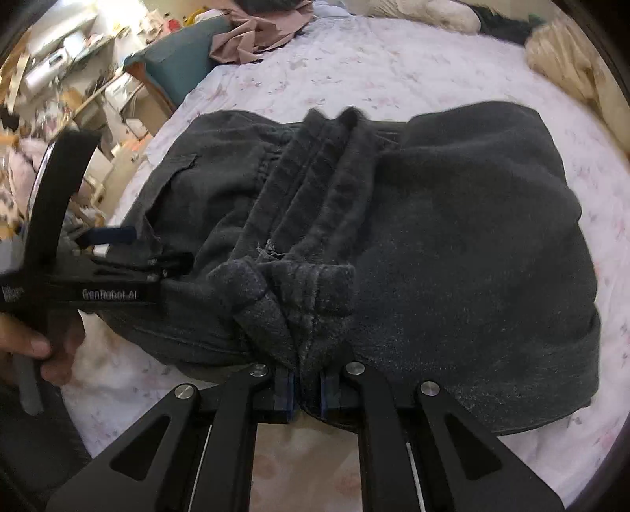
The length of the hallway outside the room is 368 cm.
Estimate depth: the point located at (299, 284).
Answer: 96 mm.
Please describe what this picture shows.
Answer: A dark grey garment lies folded on a pale floral sheet while black gripper jaws reach towards it from the bottom, with a hand holding another black device at the left and a cluttered room behind.
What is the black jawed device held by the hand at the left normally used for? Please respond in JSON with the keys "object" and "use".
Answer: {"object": "hand-held gripper", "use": "grasping and manipulating objects"}
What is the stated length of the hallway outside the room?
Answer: 368 cm
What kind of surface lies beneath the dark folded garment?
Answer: A pale, floral-patterned bed sheet
